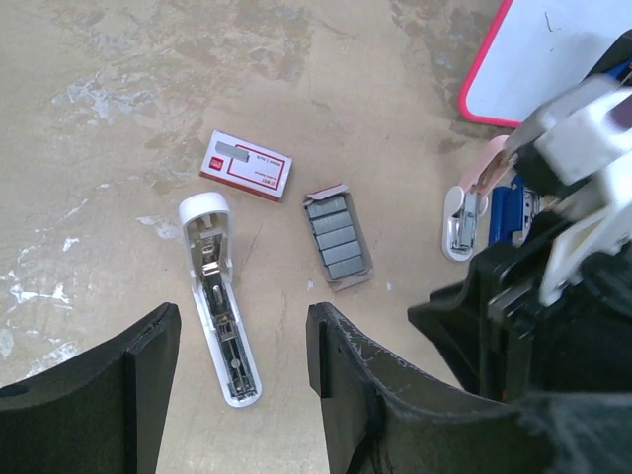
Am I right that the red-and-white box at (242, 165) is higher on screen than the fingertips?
Yes.

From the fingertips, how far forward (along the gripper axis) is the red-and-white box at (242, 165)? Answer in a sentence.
The remaining forward travel before the fingers are even with the red-and-white box is 19.4 cm.

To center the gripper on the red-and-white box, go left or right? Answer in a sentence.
Relative to the end effector, the red-and-white box falls on the left.

